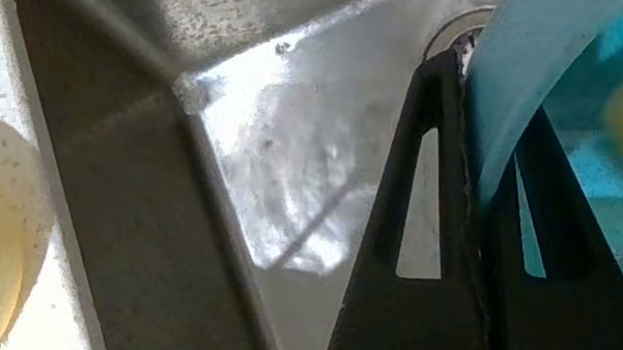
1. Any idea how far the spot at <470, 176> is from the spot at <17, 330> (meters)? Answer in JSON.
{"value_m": 0.253}
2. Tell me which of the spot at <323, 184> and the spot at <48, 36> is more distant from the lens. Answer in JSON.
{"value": "spot at <323, 184>"}
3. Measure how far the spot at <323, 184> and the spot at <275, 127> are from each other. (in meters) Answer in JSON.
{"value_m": 0.061}
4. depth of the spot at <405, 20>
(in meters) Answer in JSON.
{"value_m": 0.524}
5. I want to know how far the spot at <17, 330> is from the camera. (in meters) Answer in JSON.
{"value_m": 0.298}
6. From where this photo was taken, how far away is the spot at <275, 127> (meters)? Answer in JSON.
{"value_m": 0.520}
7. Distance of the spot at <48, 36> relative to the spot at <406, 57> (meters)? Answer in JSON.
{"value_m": 0.255}
